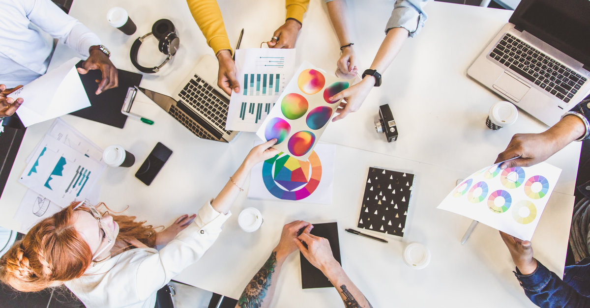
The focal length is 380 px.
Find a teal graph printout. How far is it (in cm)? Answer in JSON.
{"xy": [258, 85], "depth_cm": 118.0}
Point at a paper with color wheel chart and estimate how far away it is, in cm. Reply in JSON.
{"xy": [505, 197], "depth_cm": 106.6}
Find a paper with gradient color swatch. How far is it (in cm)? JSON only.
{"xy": [302, 111], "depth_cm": 109.8}
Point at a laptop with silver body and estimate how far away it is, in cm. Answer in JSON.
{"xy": [198, 102], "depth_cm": 126.4}
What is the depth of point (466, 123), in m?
1.186
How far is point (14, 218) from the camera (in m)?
1.252
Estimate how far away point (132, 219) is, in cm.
123.9
